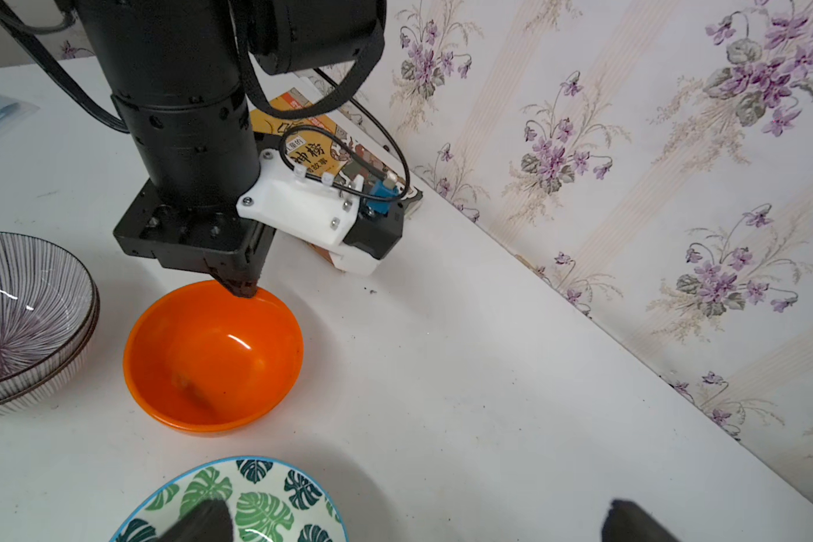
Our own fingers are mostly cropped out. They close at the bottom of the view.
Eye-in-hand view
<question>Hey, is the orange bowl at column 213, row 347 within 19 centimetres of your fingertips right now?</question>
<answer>no</answer>
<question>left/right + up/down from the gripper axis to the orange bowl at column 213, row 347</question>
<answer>left 16.2 centimetres and down 8.8 centimetres</answer>
